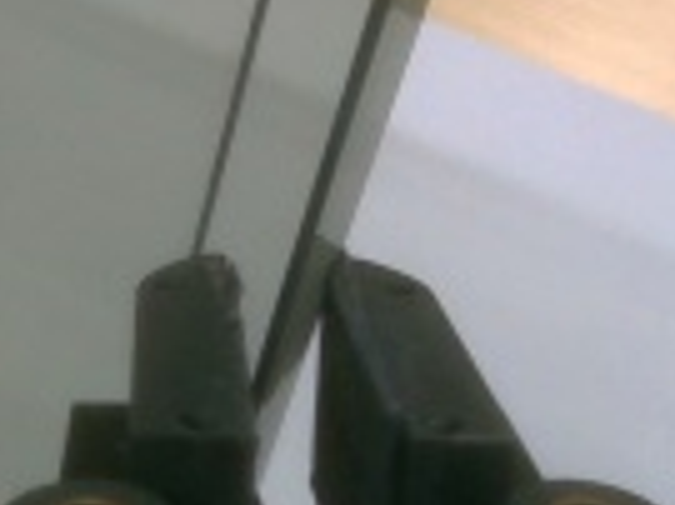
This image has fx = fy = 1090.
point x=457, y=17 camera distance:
32.7 cm
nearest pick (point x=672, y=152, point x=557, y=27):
Point x=672, y=152
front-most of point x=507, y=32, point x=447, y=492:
Point x=447, y=492
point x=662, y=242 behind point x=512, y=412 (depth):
3.4 cm
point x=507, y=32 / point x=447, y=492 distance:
26.5 cm
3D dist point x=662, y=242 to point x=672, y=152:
2.9 cm
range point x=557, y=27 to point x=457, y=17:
2.9 cm
